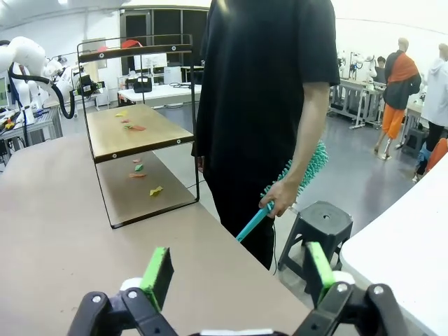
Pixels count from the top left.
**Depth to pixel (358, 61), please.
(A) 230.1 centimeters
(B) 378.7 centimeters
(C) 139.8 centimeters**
(B) 378.7 centimeters

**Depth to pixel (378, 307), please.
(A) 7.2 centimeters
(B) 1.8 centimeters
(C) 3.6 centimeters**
(A) 7.2 centimeters

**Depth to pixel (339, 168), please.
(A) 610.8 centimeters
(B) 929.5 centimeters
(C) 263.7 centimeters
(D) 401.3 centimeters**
(C) 263.7 centimeters

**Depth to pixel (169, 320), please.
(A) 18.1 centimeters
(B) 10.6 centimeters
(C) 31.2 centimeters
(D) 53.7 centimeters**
(C) 31.2 centimeters

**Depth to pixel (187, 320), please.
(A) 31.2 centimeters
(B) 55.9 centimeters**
(A) 31.2 centimeters

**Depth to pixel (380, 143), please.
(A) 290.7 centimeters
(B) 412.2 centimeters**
(A) 290.7 centimeters

